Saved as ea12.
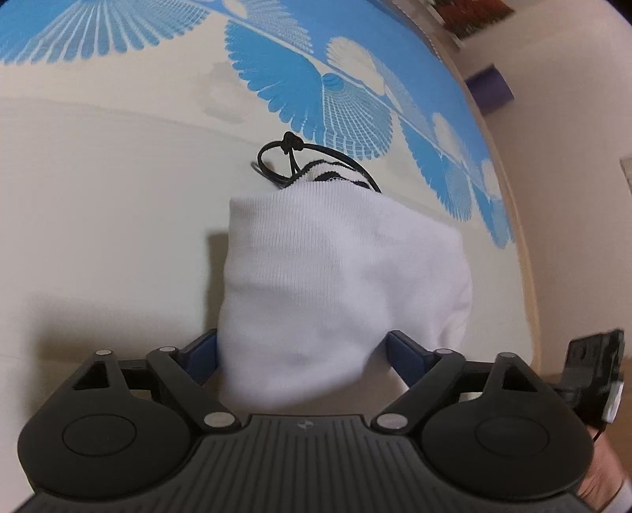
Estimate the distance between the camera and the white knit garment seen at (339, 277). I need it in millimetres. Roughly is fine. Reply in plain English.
Depth: 125 mm.
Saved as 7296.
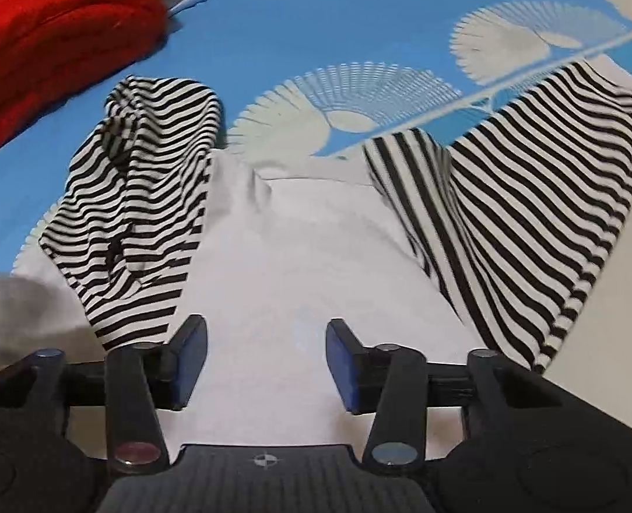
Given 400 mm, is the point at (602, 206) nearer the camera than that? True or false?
true
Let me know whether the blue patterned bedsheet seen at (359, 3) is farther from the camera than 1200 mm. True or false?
false
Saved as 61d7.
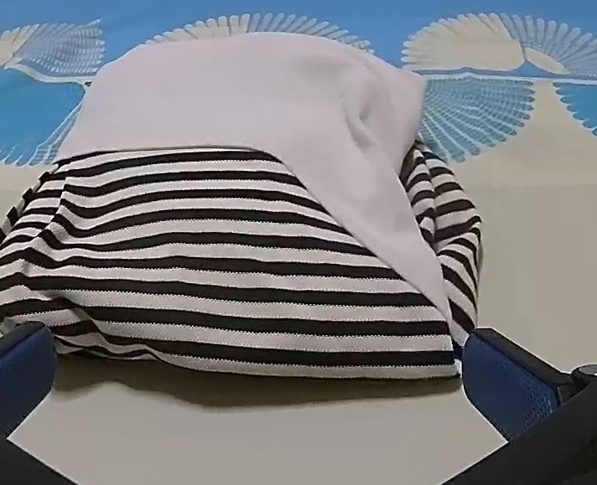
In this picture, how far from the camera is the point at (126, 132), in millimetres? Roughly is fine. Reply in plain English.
I'd say 405 mm.
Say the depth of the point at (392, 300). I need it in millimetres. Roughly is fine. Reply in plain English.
It's 333 mm away.
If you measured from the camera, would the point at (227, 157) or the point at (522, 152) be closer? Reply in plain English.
That would be the point at (227, 157).
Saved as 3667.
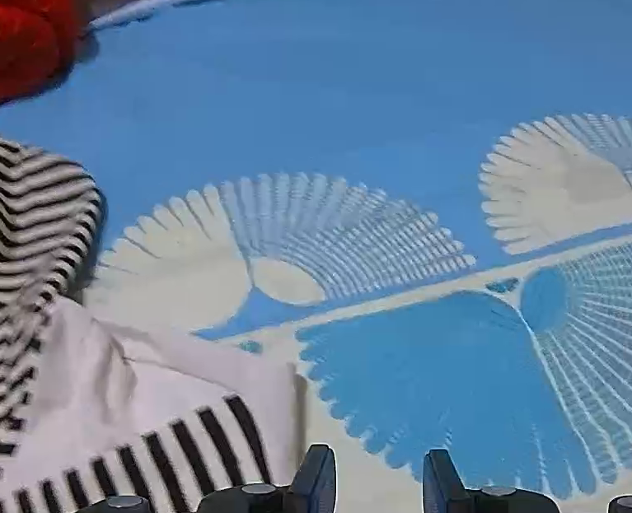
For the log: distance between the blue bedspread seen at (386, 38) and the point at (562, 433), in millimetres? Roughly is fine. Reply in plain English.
I get 469 mm.
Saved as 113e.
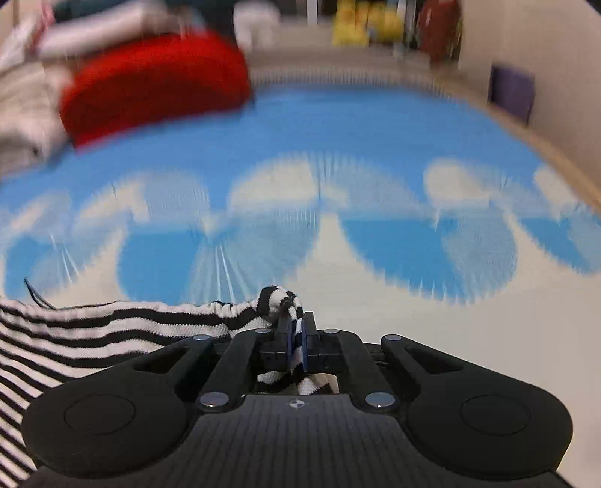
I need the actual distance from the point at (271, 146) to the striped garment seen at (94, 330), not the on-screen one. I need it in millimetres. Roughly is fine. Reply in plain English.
The distance is about 474 mm.
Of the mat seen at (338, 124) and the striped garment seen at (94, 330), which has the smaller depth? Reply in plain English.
Looks like the striped garment.
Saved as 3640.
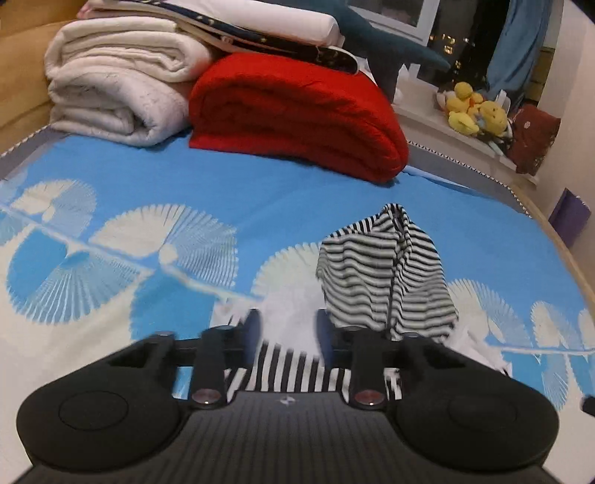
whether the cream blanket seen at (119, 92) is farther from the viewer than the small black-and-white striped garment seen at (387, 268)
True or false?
true
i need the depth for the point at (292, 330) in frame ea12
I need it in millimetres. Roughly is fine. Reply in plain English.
122 mm from the camera.
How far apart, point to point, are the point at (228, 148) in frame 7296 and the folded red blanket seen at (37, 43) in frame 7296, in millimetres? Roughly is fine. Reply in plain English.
Estimated: 436 mm.
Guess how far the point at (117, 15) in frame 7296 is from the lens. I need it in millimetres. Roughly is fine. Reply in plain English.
About 578 mm from the camera.
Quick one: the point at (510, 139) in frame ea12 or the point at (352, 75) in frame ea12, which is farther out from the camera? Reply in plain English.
My answer is the point at (510, 139) in frame ea12.
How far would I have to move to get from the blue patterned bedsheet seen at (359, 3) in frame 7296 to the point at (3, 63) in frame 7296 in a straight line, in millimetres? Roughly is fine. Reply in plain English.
~580 mm
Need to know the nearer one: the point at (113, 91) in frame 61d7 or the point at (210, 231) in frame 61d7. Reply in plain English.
The point at (210, 231) in frame 61d7 is the nearer one.
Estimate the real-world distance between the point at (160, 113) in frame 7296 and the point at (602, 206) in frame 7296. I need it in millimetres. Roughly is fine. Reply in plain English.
Approximately 450 mm.
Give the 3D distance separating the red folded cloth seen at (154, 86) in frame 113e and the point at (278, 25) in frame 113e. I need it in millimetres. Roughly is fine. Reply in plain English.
Approximately 797 mm.
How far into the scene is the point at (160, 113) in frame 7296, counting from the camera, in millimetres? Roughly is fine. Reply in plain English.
Looks like 459 mm.
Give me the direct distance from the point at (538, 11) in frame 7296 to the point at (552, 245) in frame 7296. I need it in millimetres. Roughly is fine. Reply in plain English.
Approximately 342 mm.
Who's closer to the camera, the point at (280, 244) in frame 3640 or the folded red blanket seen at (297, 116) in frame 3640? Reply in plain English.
The point at (280, 244) in frame 3640 is closer.
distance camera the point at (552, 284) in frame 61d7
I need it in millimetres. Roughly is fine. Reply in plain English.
I'd estimate 392 mm.
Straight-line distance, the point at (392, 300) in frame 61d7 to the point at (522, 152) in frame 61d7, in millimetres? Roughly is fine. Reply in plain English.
~240 mm
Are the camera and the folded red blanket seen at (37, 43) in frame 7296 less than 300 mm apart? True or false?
false
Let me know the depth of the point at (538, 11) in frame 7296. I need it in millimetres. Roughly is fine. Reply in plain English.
It's 420 mm away.
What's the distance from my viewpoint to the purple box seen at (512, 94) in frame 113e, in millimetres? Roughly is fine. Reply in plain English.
The camera is 784 mm from the purple box seen at (512, 94) in frame 113e.
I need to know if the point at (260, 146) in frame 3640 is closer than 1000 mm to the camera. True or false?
true
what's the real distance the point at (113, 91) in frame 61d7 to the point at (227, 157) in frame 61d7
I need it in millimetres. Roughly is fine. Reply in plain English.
It comes to 127 mm.
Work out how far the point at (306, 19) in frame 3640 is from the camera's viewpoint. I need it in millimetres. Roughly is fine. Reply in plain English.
The camera is 569 mm from the point at (306, 19) in frame 3640.
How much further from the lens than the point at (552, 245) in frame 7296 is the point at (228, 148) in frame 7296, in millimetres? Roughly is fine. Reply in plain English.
165 mm more distance.
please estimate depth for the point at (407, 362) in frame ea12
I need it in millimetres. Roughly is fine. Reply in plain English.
It's about 116 mm away.
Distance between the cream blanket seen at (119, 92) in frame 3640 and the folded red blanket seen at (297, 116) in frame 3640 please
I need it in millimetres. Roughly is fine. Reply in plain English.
Roughly 513 mm.
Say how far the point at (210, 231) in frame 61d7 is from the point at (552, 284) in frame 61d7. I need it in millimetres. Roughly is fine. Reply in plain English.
I'd say 223 mm.
